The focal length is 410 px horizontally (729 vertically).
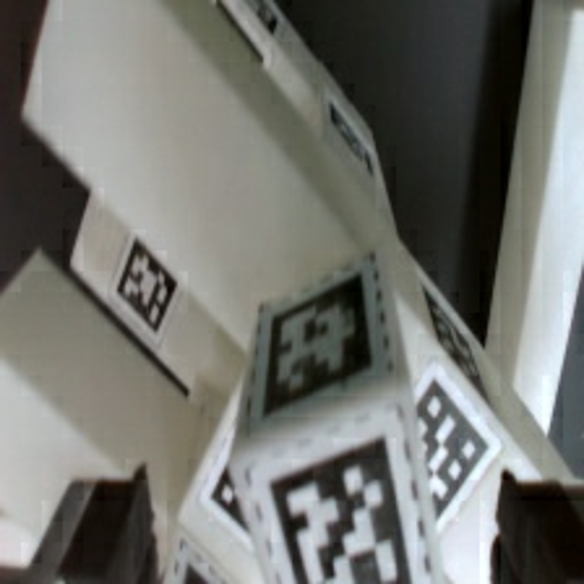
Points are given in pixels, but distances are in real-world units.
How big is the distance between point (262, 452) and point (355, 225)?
0.044m

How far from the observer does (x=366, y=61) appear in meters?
0.178

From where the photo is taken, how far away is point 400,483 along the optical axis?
0.067m

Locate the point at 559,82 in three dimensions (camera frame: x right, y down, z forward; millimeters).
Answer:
(98, -43, 153)

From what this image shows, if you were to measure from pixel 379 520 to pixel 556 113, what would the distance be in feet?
0.439

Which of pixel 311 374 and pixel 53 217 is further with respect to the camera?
pixel 53 217

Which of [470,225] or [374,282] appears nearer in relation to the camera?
[374,282]

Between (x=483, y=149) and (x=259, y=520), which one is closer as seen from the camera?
(x=259, y=520)

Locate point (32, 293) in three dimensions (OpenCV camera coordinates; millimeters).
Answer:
(-81, 1, 127)

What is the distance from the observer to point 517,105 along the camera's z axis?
0.180 m

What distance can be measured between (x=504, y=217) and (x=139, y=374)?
16.3cm

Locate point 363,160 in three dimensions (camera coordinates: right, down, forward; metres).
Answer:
(0.021, -0.023, 0.131)

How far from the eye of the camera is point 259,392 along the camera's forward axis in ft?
0.252

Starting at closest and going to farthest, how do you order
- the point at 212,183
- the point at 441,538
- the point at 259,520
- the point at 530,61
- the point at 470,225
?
the point at 259,520
the point at 212,183
the point at 441,538
the point at 530,61
the point at 470,225

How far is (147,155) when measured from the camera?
0.092 metres

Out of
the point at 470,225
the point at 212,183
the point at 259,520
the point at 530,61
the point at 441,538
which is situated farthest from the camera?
the point at 470,225

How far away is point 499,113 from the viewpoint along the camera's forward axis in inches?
7.14

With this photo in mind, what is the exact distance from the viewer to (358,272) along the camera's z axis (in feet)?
0.288

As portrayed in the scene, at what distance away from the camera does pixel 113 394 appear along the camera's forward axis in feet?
0.424

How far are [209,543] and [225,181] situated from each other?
6.2 cm

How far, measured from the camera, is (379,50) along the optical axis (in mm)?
176

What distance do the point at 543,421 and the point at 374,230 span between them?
130 mm

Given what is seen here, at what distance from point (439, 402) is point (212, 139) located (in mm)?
66
